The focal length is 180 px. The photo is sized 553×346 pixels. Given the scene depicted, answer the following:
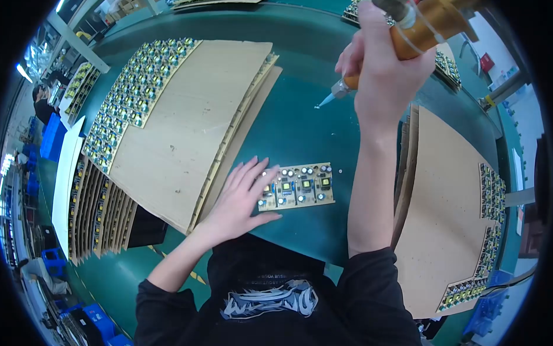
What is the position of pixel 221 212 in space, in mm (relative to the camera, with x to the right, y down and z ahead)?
(-88, 63, 276)

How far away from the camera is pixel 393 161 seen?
0.15 meters

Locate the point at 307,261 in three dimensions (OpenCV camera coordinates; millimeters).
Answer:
(77, 218, 407)

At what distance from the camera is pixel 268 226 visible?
32.0 centimetres

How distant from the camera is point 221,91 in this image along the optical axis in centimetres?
31.1

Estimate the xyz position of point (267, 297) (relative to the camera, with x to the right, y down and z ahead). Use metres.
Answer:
(-0.017, 0.270, 0.329)

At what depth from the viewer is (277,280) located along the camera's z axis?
14.89 inches

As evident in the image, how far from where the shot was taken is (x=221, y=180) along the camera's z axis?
33.0cm

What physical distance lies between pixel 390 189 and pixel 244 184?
0.22m

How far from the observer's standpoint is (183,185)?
0.28 m

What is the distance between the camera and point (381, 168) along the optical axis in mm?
150

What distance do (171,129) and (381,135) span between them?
346mm

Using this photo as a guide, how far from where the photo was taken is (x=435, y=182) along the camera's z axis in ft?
0.78

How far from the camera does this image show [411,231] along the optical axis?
231 mm
